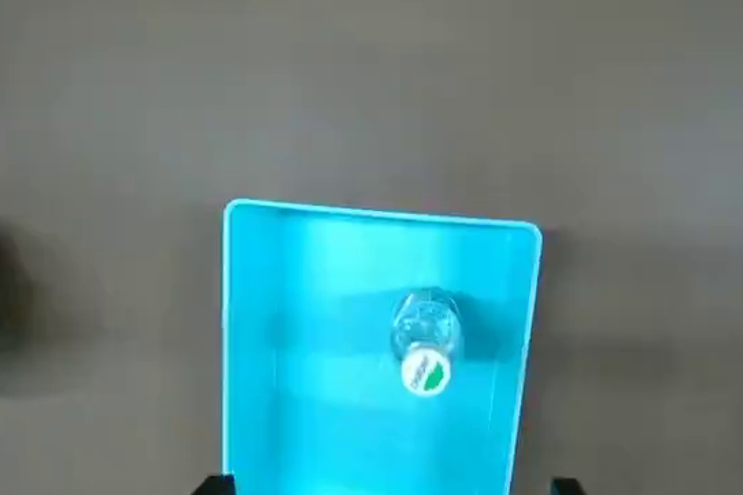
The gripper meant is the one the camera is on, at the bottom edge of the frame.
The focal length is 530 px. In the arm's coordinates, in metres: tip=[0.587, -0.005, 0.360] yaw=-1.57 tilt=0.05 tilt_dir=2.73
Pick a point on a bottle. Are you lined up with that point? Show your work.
Bottle: at (427, 327)
Where the gripper would land: (426, 320)
Offset right in the image ≈ 0.001 m
Offset up in the image ≈ -0.003 m
Image right, in the arm's axes = (cos(yaw), sin(yaw)) = (cos(-1.57), sin(-1.57)) = (0.001, -1.000)
Image up, in the arm's axes = (-sin(yaw), cos(yaw)) = (1.000, 0.001)
Move = offset right · image right + offset up · image up = 0.001 · (0.001, -1.000) + (-0.003) · (1.000, 0.001) = (-0.003, -0.001) m
Goal = tip + move = (0.587, -0.005) + (-0.003, -0.001) = (0.584, -0.006) m
Length of the move = √((-0.003)² + (-0.001)²) = 0.003 m
Lined up (within 0.02 m)? 0.003 < 0.02, so yes
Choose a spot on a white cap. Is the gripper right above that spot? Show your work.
White cap: at (427, 370)
Where the gripper would land: (426, 320)
Offset right in the image ≈ 0.003 m
Offset up in the image ≈ -0.021 m
Image right, in the arm's axes = (cos(yaw), sin(yaw)) = (cos(-1.57), sin(-1.57)) = (0.001, -1.000)
Image up, in the arm's axes = (-sin(yaw), cos(yaw)) = (1.000, 0.001)
Move = offset right · image right + offset up · image up = 0.003 · (0.001, -1.000) + (-0.021) · (1.000, 0.001) = (-0.021, -0.003) m
Goal = tip + move = (0.587, -0.005) + (-0.021, -0.003) = (0.566, -0.008) m
Length of the move = √((-0.021)² + (-0.003)²) = 0.021 m
Lined up (within 0.02 m)? 0.021 ≥ 0.02, so no
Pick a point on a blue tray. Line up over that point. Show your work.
Blue tray: at (369, 480)
Where the gripper would land: (426, 320)
Offset right in the image ≈ -0.064 m
Offset up in the image ≈ -0.192 m
Image right, in the arm's axes = (cos(yaw), sin(yaw)) = (cos(-1.57), sin(-1.57)) = (0.001, -1.000)
Image up, in the arm's axes = (-sin(yaw), cos(yaw)) = (1.000, 0.001)
Move = offset right · image right + offset up · image up = -0.064 · (0.001, -1.000) + (-0.192) · (1.000, 0.001) = (-0.192, 0.064) m
Goal = tip + move = (0.587, -0.005) + (-0.192, 0.064) = (0.395, 0.059) m
Length of the move = √((-0.192)² + 0.064²) = 0.202 m
Lined up before moving (within 0.02 m)? 0.202 ≥ 0.02, so no
